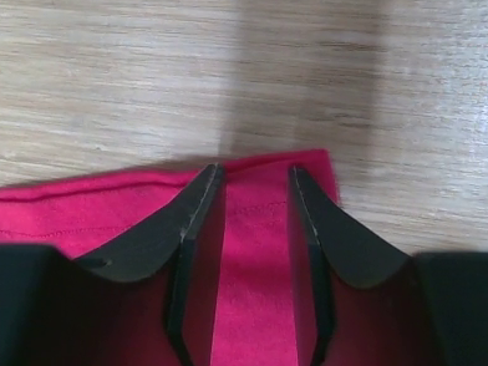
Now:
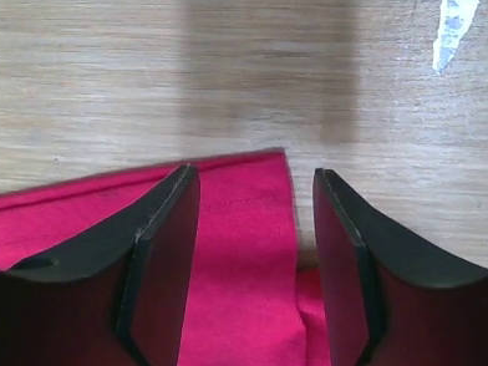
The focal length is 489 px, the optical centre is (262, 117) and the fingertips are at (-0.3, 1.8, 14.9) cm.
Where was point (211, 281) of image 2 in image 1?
[248, 289]
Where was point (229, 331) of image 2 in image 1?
[267, 348]
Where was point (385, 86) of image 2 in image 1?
[472, 90]
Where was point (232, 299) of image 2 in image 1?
[270, 311]
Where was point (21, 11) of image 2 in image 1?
out of view
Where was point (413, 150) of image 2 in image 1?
out of view
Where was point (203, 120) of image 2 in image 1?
[258, 116]
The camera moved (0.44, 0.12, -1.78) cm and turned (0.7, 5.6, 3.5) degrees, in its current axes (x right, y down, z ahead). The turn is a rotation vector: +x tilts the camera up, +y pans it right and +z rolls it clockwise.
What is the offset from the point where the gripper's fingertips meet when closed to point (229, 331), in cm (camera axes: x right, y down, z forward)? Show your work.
Same point in image 1: (267, 348)
Lens distortion: small
With the camera's turn undone = (267, 348) rotated by (-0.7, -5.6, -3.5) degrees = (233, 357)
Disparity in y = 357 - 331 = 26 px
Pixels from centre = 357 - 117 = 240 px
Depth = (focal length * move down - pixels from centre * move ahead) / disparity = (489 * 0.12 - 240 * (-1.78)) / 26 = (58.68 - (-427.2)) / 26 = 485.88 / 26 = 18.7 cm
Right of the camera = (x - centre x) * depth / focal length = (229 - 262) * 18.7 / 489 = -1.3 cm
Down from the camera = (y - centre y) * depth / focal length = (331 - 117) * 18.7 / 489 = 8.2 cm
From the fingertips = (right, down, depth) - fingertips = (-1.3, 8.2, 18.7) - (-0.3, 1.8, 14.9) = (-1.0, 6.4, 3.8) cm
Between the fingers? no
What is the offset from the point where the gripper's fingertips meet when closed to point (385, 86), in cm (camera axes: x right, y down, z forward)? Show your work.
Same point in image 1: (472, 90)
Lens distortion: small
With the camera's turn undone = (472, 90) rotated by (-0.7, -5.6, -3.5) degrees = (416, 86)
Disparity in x = 416 - 385 = 31 px
Pixels from centre = 416 - 262 = 154 px
Depth = (focal length * move right - pixels from centre * move ahead) / disparity = (489 * 0.44 - 154 * (-1.78)) / 31 = (215.16 - (-274.12)) / 31 = 489.28 / 31 = 15.8 cm
Right of the camera = (x - centre x) * depth / focal length = (385 - 262) * 15.8 / 489 = 4.0 cm
Down from the camera = (y - centre y) * depth / focal length = (86 - 117) * 15.8 / 489 = -1.0 cm
From the fingertips = (right, down, depth) - fingertips = (4.0, -1.0, 15.8) - (-0.3, 1.8, 14.9) = (4.3, -2.8, 0.9) cm
Between the fingers? no
